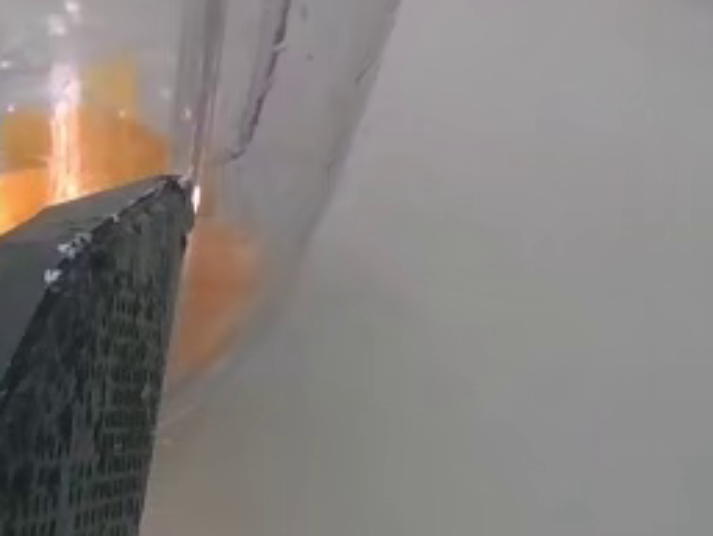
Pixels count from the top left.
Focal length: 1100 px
Where along the depth axis is the spot at pixel (x=67, y=406), counting from the camera? Answer: Around 73mm.
Where along the depth axis is the spot at pixel (x=667, y=1), counting from the camera? Answer: Around 355mm.
Where along the depth axis is the spot at pixel (x=31, y=487), counting from the camera? Answer: Around 68mm.
Where along the depth axis is the spot at pixel (x=115, y=465), counting from the camera? Answer: Around 83mm.
Where along the depth axis is the spot at pixel (x=131, y=534), counting from the camera? Answer: Around 88mm.
Where along the depth axis is the spot at pixel (x=45, y=331), counting from the camera? Answer: Around 70mm.
How far away does the spot at pixel (x=131, y=481) sit from the point where this was shot? Answer: Around 87mm.
Checking: how far is the spot at pixel (x=667, y=1) from the spot at pixel (x=31, y=487)? Answer: Around 328mm.
